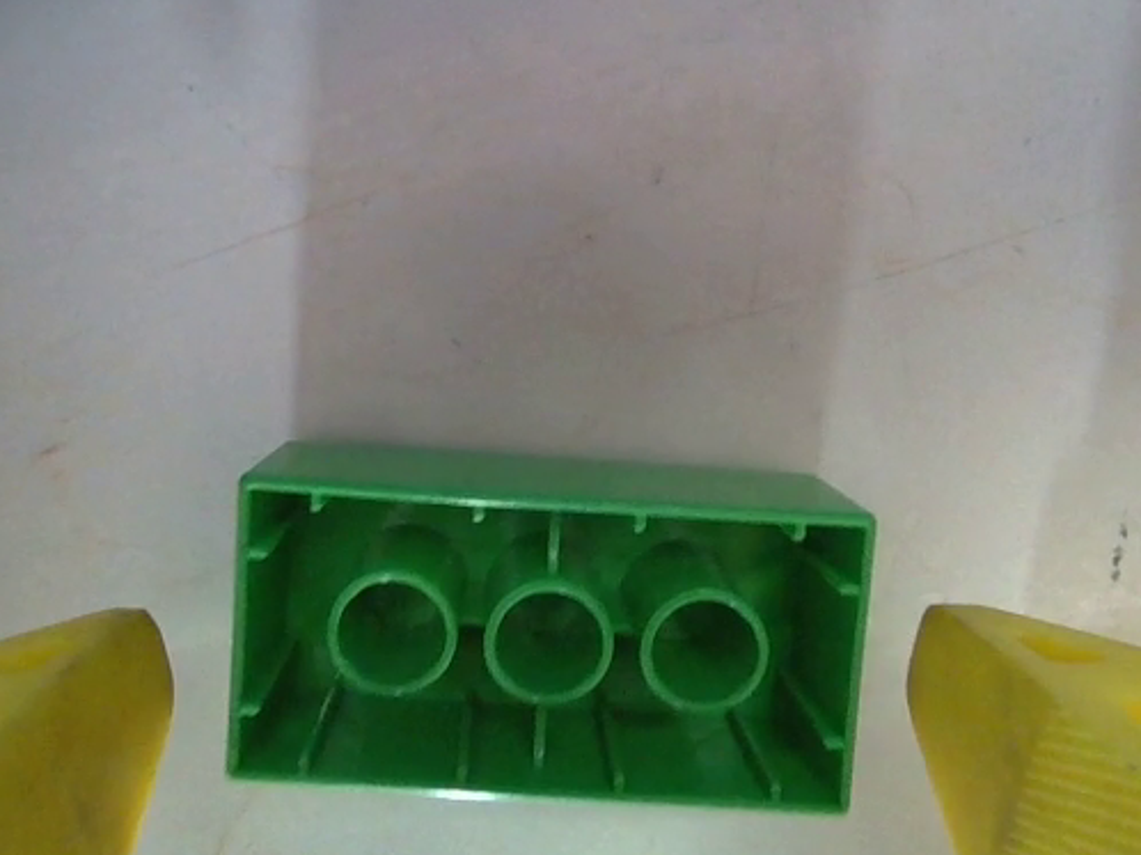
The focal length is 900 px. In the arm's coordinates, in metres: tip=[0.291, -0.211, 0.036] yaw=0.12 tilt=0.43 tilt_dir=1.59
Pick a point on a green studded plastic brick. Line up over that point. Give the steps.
Green studded plastic brick: pixel (546, 631)
Going straight down, the gripper lands at: (538, 650)
Offset right in the image ≈ 0.001 m
Offset up in the image ≈ 0.000 m
Image right, in the arm's axes = (cos(yaw), sin(yaw)) = (cos(0.12), sin(0.12)) = (0.993, 0.120)
Image up, in the arm's axes = (-sin(yaw), cos(yaw)) = (-0.120, 0.993)
Move = offset right × image right + offset up × image up = 0.001 × (0.993, 0.120) + 0.000 × (-0.120, 0.993) = (0.001, 0.000) m
Goal = tip + move = (0.291, -0.211) + (0.001, 0.000) = (0.292, -0.211) m
Distance to move = √(0.001² + 0.000²) = 0.001 m
Lined up already (within 0.02 m)? 0.001 < 0.02, so yes
